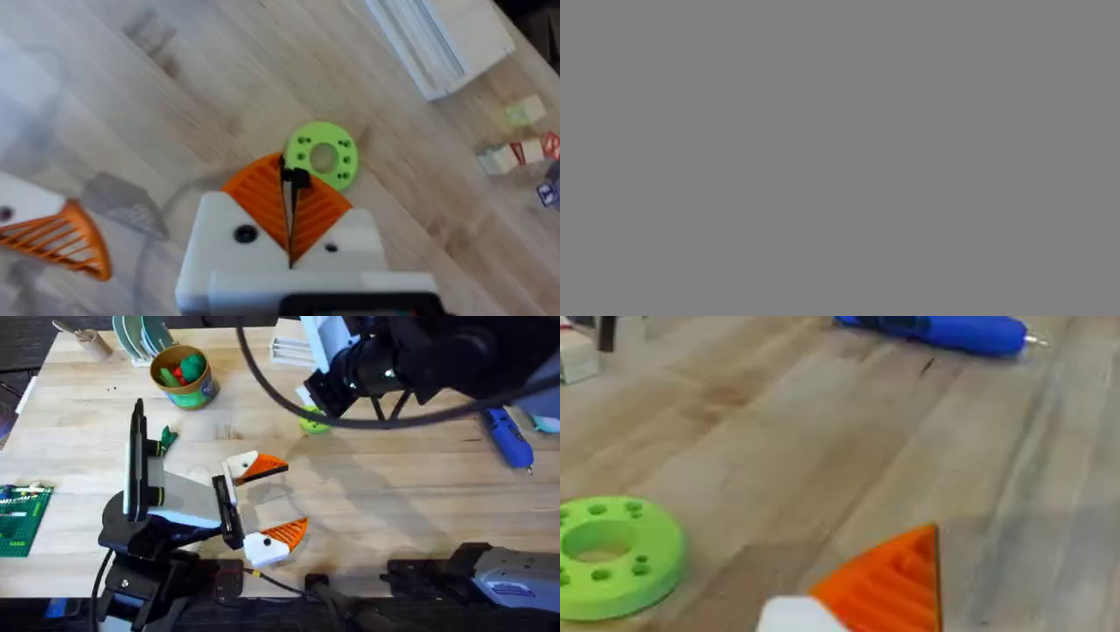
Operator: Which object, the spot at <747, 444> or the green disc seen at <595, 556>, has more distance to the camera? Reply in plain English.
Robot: Of the spot at <747, 444> and the green disc seen at <595, 556>, the one farther from the camera is the spot at <747, 444>.
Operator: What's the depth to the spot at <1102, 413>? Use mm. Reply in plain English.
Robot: The camera is separated from the spot at <1102, 413> by 623 millimetres.
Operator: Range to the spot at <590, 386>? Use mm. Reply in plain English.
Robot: Along the camera's viewing axis, the spot at <590, 386> is 573 millimetres out.
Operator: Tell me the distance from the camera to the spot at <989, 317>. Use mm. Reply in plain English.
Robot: The estimated depth of the spot at <989, 317> from the camera is 683 millimetres.
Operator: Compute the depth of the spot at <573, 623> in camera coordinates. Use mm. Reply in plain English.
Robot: The spot at <573, 623> is at a depth of 365 millimetres.
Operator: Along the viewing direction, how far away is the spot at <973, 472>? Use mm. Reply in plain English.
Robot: The z-distance from the camera to the spot at <973, 472> is 516 millimetres.
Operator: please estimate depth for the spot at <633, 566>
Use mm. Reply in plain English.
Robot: Along the camera's viewing axis, the spot at <633, 566> is 376 millimetres out.
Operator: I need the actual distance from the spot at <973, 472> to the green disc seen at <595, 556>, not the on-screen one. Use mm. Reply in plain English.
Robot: In the real scene, the spot at <973, 472> and the green disc seen at <595, 556> are separated by 272 millimetres, point to point.
